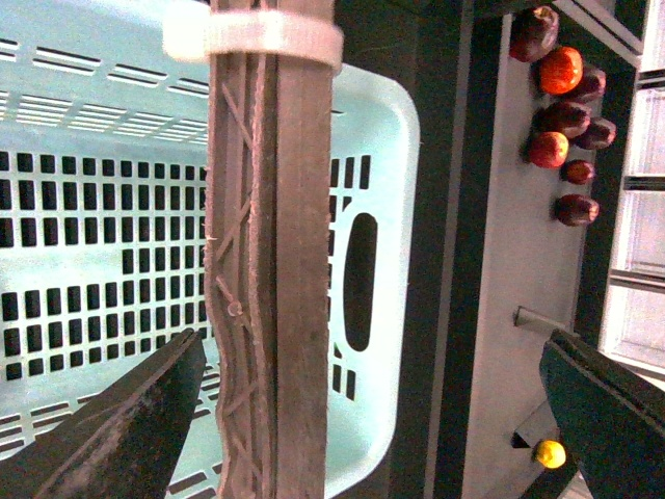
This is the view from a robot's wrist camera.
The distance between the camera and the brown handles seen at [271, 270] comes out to 9 cm.
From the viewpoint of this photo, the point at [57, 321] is 32 cm away.
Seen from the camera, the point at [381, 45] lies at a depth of 53 cm.
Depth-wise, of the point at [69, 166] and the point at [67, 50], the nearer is the point at [67, 50].
